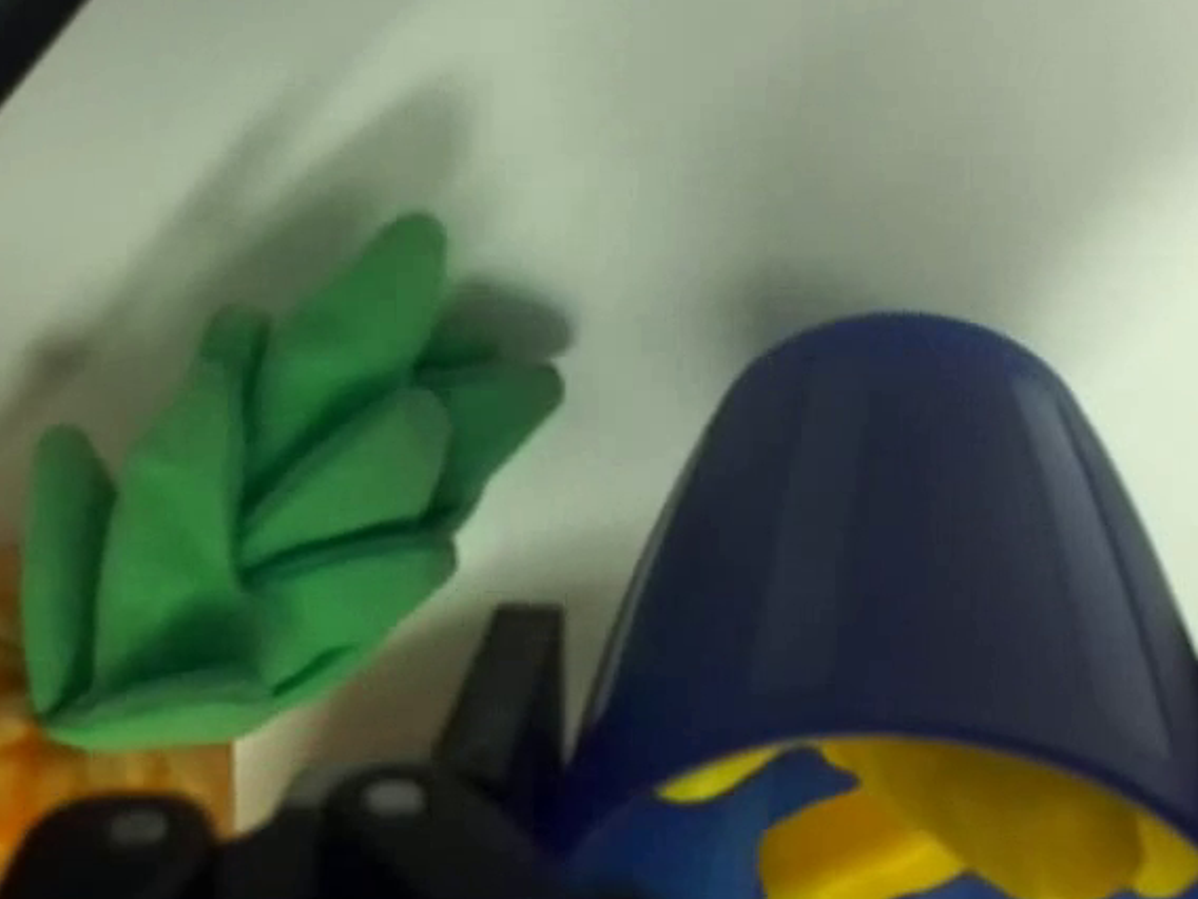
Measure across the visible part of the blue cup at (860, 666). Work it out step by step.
Real size ≈ 5.7 cm
Opposite edges: (602, 666), (1196, 666)
Apparent size = 1196 - 602 = 594 px
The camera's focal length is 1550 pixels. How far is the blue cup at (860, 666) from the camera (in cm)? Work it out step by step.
Distance from the camera = focal length * real size / apparent size = 1550 * 5.7 / 594 = 14.9 cm
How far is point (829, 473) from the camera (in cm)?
16.1
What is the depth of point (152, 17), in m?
0.193
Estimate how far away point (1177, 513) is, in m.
0.233
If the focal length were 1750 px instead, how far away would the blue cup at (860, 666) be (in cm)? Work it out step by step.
Distance from the camera = focal length * real size / apparent size = 1750 * 5.7 / 594 = 16.8 cm
